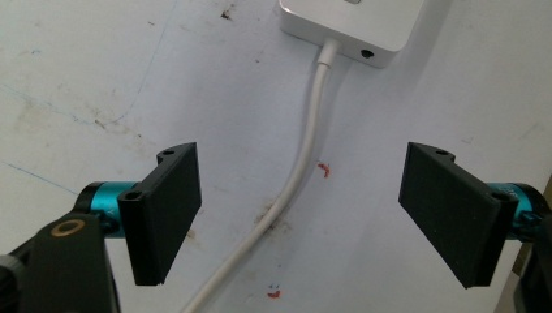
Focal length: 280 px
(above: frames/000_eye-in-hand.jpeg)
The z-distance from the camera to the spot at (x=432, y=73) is 20.1cm.
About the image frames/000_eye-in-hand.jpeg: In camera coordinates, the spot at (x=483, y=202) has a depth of 7.0cm.
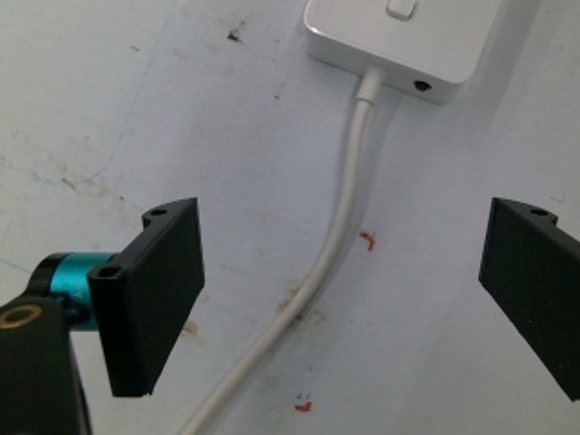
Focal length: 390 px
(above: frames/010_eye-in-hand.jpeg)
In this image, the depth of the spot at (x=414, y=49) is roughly 18.2cm.
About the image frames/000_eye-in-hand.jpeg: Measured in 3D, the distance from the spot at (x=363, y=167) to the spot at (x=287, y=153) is 5.6cm.
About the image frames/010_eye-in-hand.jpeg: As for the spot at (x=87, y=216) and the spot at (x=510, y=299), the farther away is the spot at (x=87, y=216).
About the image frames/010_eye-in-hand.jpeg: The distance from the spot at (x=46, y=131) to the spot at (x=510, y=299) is 25.0cm.
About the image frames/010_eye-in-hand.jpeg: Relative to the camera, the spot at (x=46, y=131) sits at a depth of 23.3cm.
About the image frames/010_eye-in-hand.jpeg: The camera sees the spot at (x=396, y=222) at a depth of 20.8cm.
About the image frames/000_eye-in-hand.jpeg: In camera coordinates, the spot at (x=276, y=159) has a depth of 20.5cm.
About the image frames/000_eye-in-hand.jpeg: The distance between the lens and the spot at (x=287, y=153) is 20.5cm.
